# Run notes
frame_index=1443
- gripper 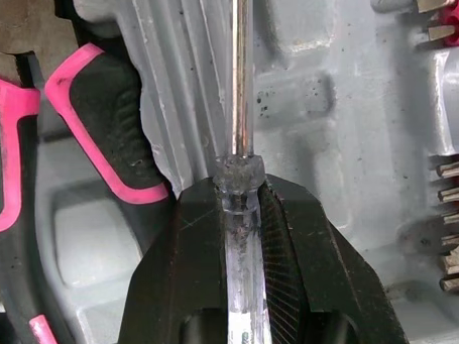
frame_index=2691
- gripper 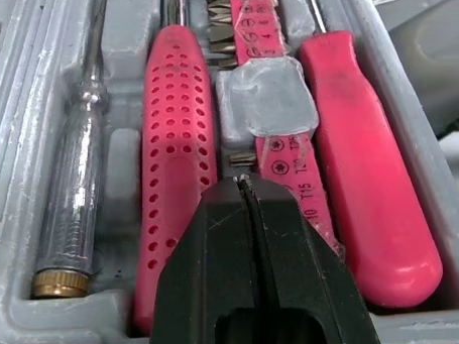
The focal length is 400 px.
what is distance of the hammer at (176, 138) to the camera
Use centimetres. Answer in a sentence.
The camera is 11.0 cm from the hammer at (176, 138).
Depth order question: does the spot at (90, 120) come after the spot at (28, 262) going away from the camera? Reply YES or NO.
YES
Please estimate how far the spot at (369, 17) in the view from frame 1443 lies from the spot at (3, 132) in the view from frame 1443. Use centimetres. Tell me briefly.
Around 10.1 cm.
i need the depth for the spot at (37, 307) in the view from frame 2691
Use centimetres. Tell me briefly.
8.6 cm.
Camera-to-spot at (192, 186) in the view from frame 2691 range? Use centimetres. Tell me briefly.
Roughly 10.5 cm from the viewpoint.
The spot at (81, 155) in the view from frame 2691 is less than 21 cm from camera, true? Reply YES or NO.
YES
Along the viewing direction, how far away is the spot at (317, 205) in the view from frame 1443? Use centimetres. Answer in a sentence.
It's 8.2 cm away.
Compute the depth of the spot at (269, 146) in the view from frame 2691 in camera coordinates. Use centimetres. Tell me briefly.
Close to 11.4 cm.
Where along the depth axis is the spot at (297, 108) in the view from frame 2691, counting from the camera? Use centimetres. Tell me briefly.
Somewhere near 12.1 cm.
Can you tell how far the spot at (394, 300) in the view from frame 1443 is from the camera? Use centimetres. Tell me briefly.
13.5 cm.
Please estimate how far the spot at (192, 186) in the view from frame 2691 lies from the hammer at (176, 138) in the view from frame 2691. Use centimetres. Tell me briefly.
approx 1.5 cm
